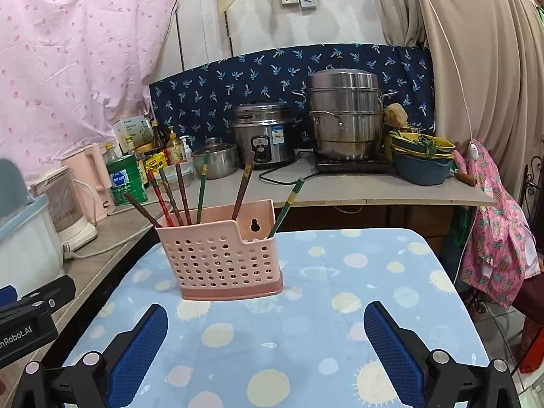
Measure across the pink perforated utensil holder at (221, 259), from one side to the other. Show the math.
Actual span ≈ 16.1 cm
Edges: (213, 207), (226, 299)
Apparent span = √((226 - 213)² + (299 - 207)²) = 93 px
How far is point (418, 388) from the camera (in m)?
0.056
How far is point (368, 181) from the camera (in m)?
0.742
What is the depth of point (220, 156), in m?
0.899
